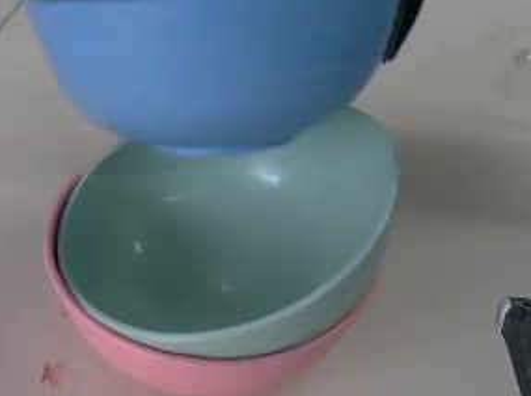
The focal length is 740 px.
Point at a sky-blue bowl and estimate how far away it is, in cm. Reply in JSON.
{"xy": [233, 60], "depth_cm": 20.9}
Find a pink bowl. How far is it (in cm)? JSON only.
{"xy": [187, 376], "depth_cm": 24.8}
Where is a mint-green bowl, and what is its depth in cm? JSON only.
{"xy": [220, 255], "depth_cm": 31.7}
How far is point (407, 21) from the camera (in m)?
0.268
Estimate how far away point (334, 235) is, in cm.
29.4
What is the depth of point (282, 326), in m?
0.230
